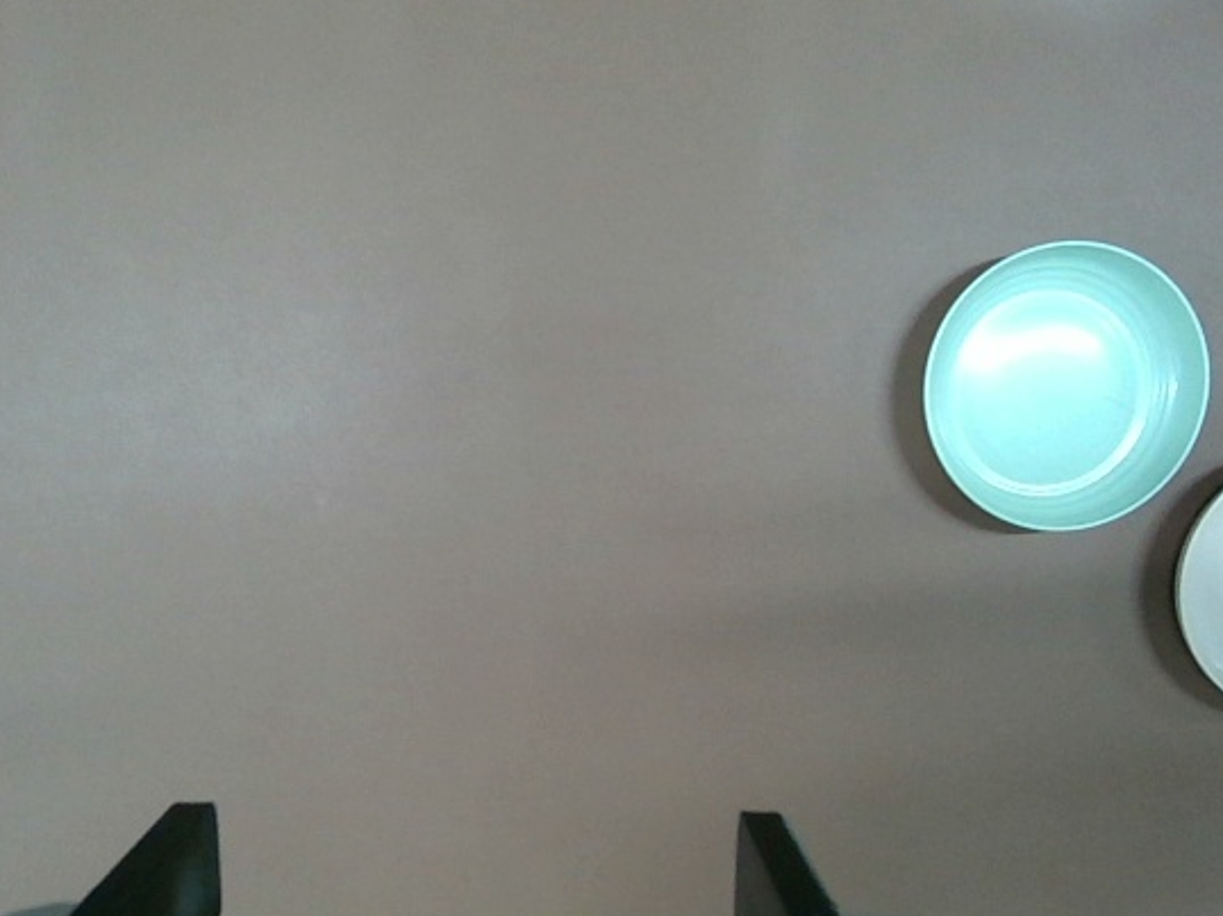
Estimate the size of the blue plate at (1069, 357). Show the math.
Physical span ≈ 19.8 cm
Edges: (1067, 242), (1067, 528)
Apparent span = 528 - 242 = 286 px
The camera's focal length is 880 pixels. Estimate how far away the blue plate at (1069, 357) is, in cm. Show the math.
Distance = focal length × physical span / apparent span = 880 × 19.8 / 286 = 60.9 cm
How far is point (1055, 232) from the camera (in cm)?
61.8
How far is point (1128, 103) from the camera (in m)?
0.61
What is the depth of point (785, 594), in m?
0.64
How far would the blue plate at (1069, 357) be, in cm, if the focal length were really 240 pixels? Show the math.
Distance = focal length × physical span / apparent span = 240 × 19.8 / 286 = 16.6 cm
